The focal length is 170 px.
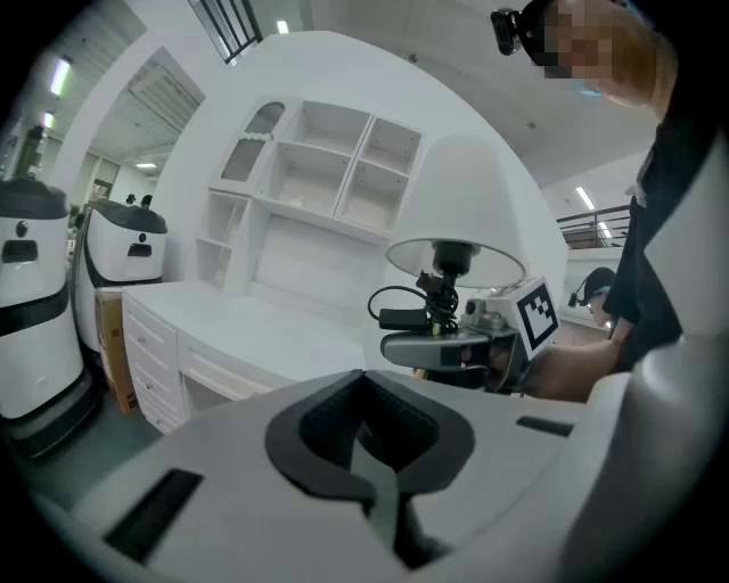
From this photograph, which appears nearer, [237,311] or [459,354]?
[459,354]

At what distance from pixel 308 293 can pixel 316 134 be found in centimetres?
101.5

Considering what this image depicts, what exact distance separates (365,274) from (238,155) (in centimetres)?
93.9

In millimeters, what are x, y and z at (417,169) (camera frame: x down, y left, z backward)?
(-593, -251, -717)

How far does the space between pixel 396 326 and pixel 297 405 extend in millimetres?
152

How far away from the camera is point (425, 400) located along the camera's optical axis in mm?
69

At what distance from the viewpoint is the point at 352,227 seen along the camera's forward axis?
2.435ft

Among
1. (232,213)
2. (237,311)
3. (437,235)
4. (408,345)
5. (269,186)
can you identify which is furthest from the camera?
(232,213)

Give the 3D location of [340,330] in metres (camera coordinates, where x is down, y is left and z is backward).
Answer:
(0.212, 0.136, -0.881)

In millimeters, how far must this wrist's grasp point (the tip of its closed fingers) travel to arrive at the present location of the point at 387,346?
55

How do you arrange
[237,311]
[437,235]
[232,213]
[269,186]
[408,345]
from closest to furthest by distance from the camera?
[437,235], [408,345], [237,311], [269,186], [232,213]

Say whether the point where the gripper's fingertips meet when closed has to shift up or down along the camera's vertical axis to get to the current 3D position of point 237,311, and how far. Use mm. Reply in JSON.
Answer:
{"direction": "down", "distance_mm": 38}

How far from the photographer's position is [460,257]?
178 millimetres

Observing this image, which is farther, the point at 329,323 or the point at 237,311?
the point at 329,323

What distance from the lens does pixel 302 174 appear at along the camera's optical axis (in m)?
0.881

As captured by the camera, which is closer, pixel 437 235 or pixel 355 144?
pixel 437 235

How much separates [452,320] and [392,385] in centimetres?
13.4

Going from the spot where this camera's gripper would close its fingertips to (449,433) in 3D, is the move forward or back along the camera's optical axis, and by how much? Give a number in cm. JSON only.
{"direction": "back", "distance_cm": 6.5}

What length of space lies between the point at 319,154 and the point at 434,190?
856 mm

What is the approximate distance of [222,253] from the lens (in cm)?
87.1

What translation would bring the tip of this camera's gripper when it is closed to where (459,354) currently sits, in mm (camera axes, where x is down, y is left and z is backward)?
(6, -79, -33)

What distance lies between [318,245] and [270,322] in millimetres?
499

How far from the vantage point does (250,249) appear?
0.794 metres

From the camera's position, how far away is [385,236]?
2.421 ft

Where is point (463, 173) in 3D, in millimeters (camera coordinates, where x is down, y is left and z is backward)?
(-115, -95, -136)

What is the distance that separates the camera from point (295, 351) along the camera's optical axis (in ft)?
1.798

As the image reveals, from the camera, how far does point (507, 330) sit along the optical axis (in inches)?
5.32
